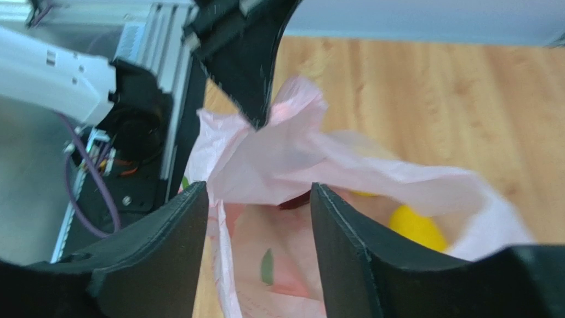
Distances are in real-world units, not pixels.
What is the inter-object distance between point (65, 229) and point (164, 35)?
367 millimetres

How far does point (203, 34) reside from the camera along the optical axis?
243 millimetres

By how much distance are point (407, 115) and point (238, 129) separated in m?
0.368

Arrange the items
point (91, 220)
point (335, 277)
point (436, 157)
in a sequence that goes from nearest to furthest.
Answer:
point (335, 277)
point (91, 220)
point (436, 157)

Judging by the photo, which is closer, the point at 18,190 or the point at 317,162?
the point at 317,162

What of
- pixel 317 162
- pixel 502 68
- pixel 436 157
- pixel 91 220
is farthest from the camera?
pixel 502 68

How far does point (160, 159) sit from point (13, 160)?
0.217 m

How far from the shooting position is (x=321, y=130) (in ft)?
1.817

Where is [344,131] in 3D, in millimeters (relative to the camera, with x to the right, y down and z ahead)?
(94, -43, 546)

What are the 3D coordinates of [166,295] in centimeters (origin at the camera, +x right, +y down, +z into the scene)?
(-2.8, 3.3, 8.5)

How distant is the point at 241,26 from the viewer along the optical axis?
0.811ft

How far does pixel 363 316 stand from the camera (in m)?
0.075

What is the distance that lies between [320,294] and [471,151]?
12.63 inches

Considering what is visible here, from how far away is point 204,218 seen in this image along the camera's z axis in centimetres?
13.3

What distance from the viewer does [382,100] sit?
588 mm

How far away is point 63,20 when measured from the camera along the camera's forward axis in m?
0.625

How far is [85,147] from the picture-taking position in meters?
0.498

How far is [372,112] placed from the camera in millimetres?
576

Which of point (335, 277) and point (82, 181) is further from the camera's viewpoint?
point (82, 181)

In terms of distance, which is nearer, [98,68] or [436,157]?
[98,68]

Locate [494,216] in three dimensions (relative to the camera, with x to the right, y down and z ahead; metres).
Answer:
(0.221, 0.060, 0.382)

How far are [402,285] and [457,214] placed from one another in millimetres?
401

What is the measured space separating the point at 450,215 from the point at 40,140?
0.574 m
